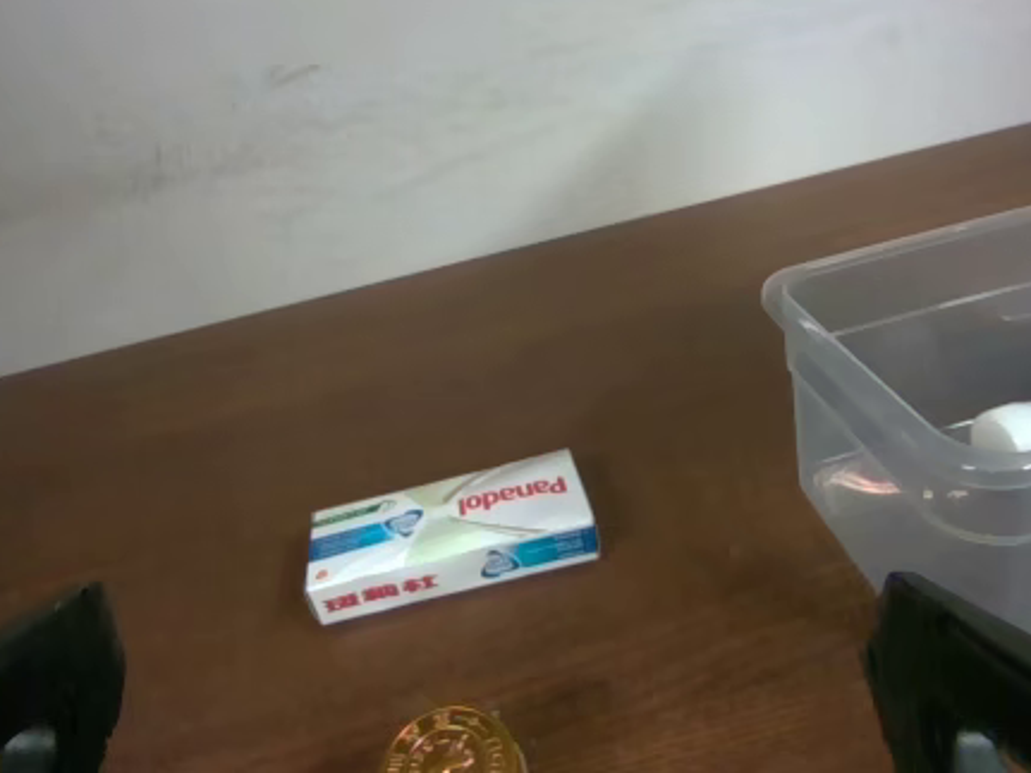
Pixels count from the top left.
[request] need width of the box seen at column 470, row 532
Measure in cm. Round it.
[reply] It's about 5 cm across.
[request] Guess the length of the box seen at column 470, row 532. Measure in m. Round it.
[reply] 0.12 m or so.
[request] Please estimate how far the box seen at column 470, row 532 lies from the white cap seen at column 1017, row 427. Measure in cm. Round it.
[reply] That's roughly 21 cm.
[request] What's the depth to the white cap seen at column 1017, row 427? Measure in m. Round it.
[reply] The depth is 0.29 m.
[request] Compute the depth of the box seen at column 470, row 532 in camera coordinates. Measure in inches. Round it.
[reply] The box seen at column 470, row 532 sits about 13 in away.
